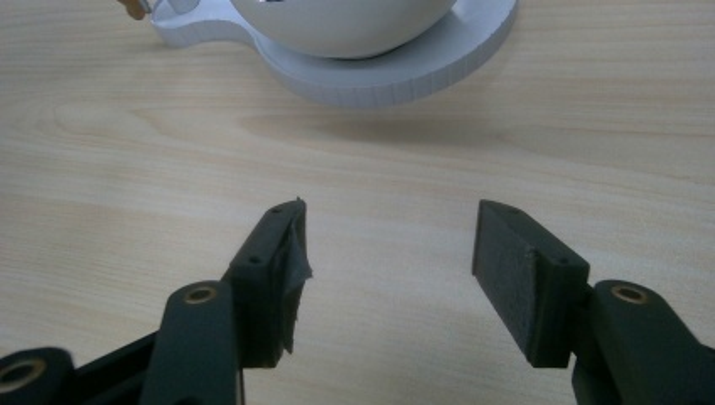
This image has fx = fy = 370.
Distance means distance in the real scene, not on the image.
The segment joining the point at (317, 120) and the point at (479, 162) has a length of 91 mm.
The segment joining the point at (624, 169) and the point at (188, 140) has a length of 227 mm.
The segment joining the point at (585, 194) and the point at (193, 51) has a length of 262 mm.
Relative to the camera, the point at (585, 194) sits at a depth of 156 mm.
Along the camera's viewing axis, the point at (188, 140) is 219 mm out.
